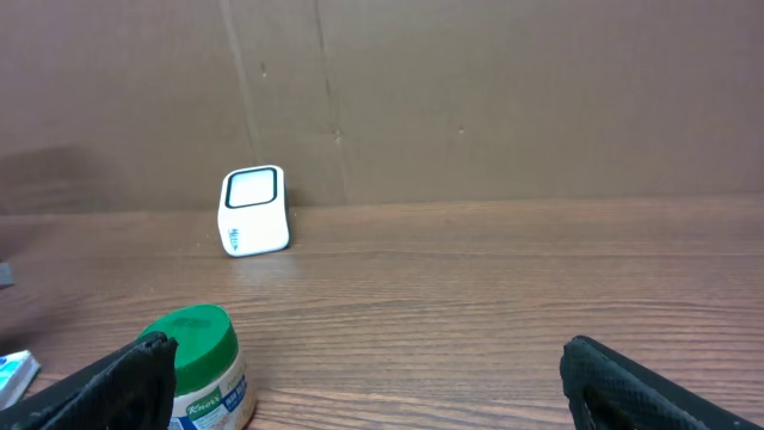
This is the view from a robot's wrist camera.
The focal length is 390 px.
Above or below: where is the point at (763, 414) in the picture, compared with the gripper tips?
below
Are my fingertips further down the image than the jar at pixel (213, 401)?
no
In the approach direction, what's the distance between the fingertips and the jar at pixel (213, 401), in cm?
around 10.8cm
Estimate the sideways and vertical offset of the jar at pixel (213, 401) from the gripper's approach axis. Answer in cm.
11.1cm to the left, 15.0cm down
